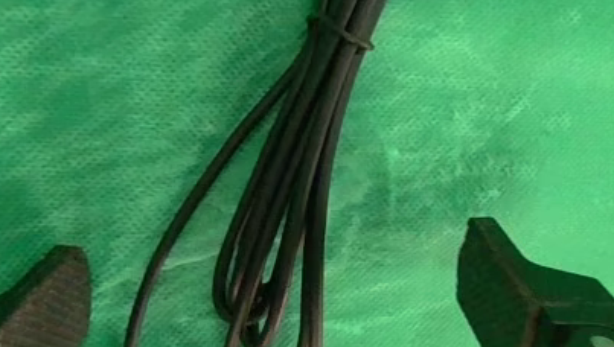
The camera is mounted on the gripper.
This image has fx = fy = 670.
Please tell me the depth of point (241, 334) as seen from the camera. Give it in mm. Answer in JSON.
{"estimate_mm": 145}
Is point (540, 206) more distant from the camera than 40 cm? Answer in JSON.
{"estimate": false}
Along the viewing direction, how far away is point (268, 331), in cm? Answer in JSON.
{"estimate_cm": 14.8}
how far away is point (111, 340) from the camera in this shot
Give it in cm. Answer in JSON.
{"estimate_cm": 14.0}
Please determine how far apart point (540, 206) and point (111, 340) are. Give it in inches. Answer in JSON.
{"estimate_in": 4.2}
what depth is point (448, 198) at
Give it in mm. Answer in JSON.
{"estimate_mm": 159}
